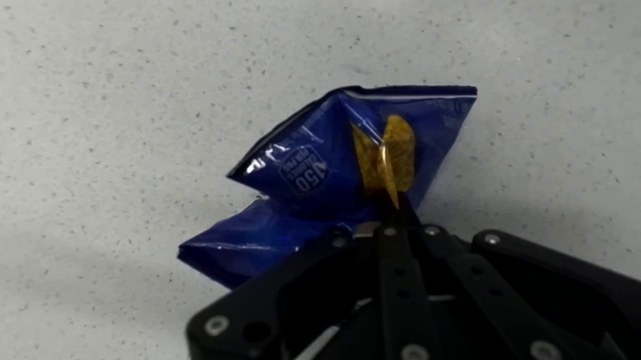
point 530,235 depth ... 230 millimeters
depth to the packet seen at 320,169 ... 143 millimeters
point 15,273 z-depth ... 233 millimeters
